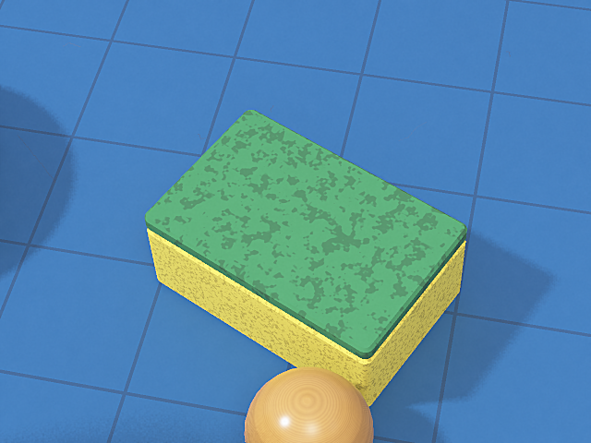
> Give me the range from the camera to the sponge at <307, 252>.
(A) 10 in
(B) 17 in
B
> camera to the spot at pixel <63, 1> distance pls
(A) 22 in
(B) 40 in
A
> Distance of the spot at pixel <500, 342> from the lens?
(A) 12 in
(B) 8 in
(C) 17 in
(D) 6 in
C
